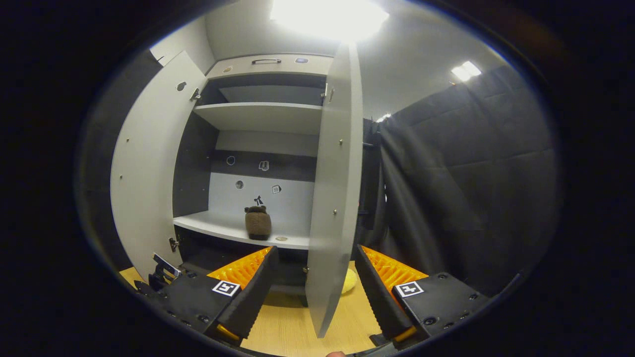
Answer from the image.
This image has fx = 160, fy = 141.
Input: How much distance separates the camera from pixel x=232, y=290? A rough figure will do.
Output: 6 cm
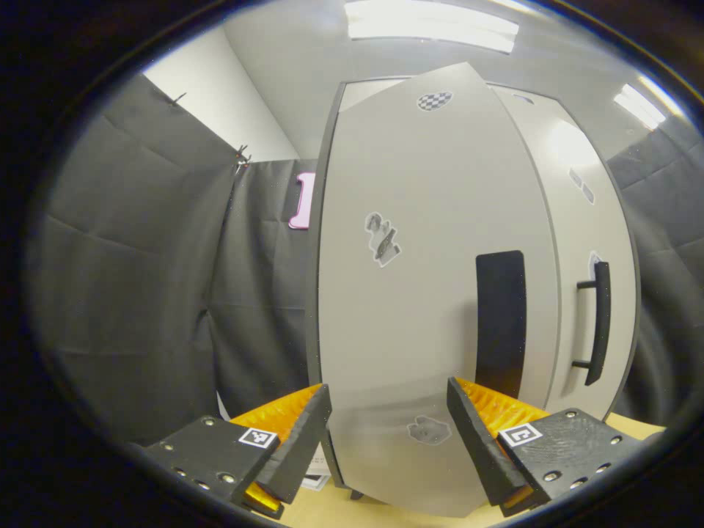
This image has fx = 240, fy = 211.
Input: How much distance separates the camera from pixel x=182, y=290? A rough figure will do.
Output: 75 cm
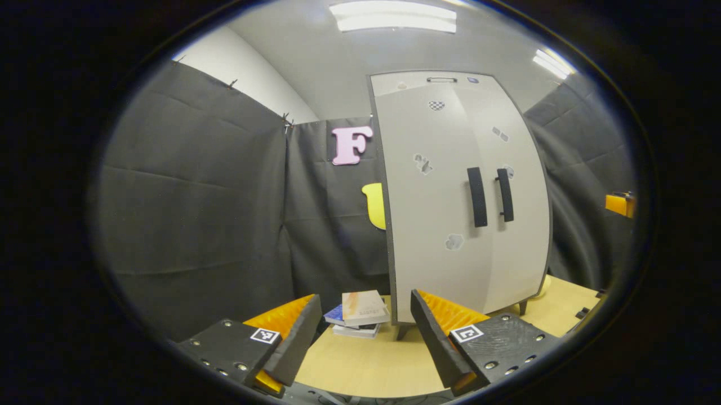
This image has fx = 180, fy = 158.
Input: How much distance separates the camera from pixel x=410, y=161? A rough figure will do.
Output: 33 cm
